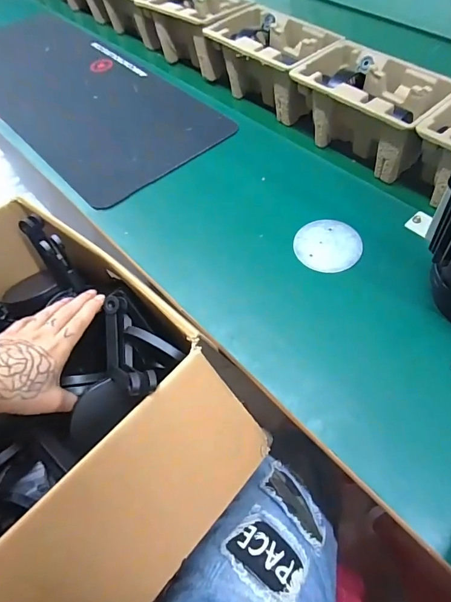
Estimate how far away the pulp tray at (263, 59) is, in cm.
68.3
